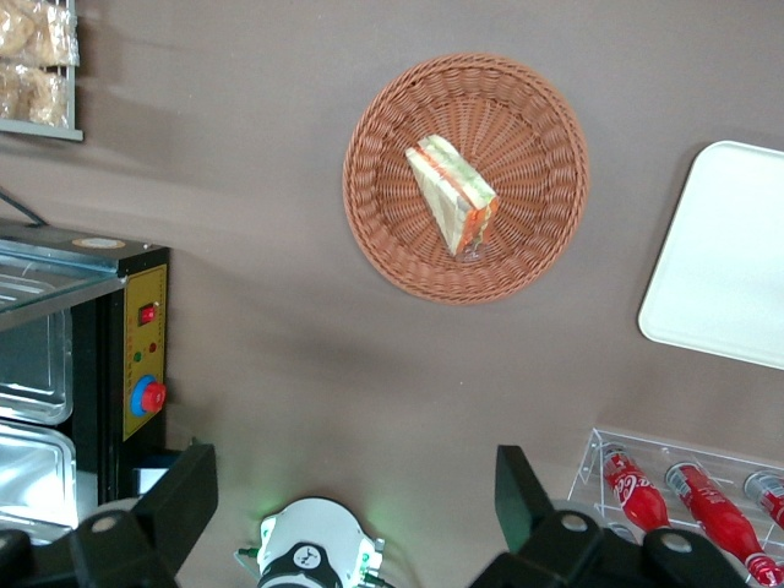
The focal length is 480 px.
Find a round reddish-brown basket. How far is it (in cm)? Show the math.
Position in the image: (381, 234)
Endpoints: (465, 54), (465, 303)
Size in the image = 303 - 54 = 249 px
True size ≈ 29.1 cm
Distance from the camera = focal length · true size / size in the image = 480 · 29.1 / 249 = 56.1 cm
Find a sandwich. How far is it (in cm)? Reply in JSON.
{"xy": [452, 194], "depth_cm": 51.6}
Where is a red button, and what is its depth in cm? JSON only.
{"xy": [147, 315], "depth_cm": 63.9}
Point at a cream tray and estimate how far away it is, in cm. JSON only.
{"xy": [722, 263], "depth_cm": 61.1}
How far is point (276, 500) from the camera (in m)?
0.763
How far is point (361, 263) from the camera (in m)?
0.656
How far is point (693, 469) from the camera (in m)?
0.674
